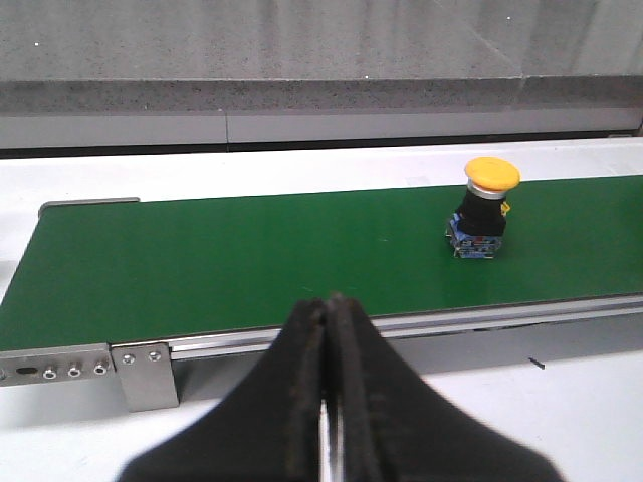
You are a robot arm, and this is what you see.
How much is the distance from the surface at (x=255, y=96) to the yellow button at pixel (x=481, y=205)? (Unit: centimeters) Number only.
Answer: 32.0
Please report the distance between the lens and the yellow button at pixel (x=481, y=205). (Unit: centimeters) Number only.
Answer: 36.3
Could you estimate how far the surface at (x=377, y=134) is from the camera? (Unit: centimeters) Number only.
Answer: 64.9
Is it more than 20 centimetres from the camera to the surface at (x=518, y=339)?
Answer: Yes
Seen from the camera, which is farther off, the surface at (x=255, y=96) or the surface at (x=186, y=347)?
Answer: surface at (x=255, y=96)
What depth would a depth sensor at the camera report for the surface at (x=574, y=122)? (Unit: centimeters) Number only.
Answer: 68.4
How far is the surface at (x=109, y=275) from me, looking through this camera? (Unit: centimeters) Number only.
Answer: 35.0
